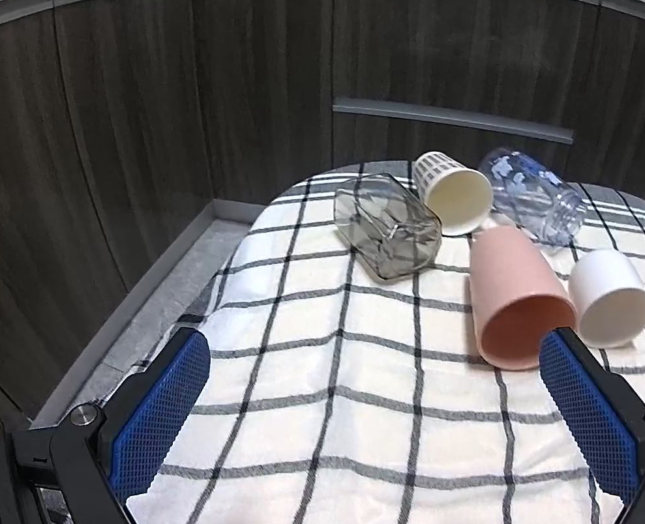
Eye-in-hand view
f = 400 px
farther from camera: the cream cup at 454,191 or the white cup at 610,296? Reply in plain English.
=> The cream cup is the more distant one.
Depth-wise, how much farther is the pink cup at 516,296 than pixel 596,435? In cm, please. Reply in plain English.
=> 16.1 centimetres farther.
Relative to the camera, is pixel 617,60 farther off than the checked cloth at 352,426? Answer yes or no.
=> yes
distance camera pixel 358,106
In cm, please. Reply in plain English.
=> Around 88.4 centimetres.
